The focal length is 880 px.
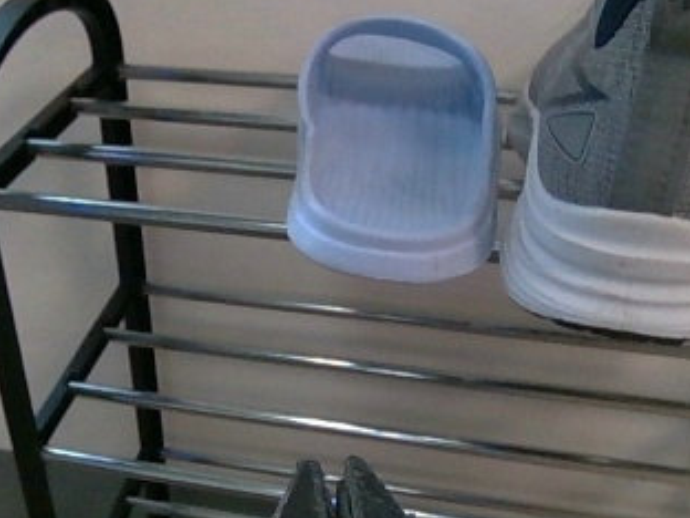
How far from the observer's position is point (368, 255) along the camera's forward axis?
342 mm

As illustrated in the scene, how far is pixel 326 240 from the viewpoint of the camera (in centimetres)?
35.0

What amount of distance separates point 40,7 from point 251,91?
15.6 cm

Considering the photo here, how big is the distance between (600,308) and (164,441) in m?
0.53

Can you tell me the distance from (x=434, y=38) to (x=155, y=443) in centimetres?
43.5

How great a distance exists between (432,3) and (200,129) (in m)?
0.17

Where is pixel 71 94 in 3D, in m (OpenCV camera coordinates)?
(-0.162, -0.098, 0.513)

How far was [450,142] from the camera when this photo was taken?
42.3 centimetres

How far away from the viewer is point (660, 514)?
720 millimetres

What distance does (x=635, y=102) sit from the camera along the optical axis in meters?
0.28

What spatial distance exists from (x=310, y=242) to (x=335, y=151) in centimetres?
7.1

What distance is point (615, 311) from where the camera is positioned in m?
0.30

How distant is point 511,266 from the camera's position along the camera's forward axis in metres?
0.33

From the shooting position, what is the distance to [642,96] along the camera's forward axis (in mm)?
283

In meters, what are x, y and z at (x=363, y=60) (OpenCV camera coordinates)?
(0.009, -0.107, 0.482)

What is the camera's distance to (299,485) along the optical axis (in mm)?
91

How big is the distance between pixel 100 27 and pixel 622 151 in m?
0.34

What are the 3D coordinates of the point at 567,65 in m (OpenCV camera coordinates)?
(0.084, -0.074, 0.347)
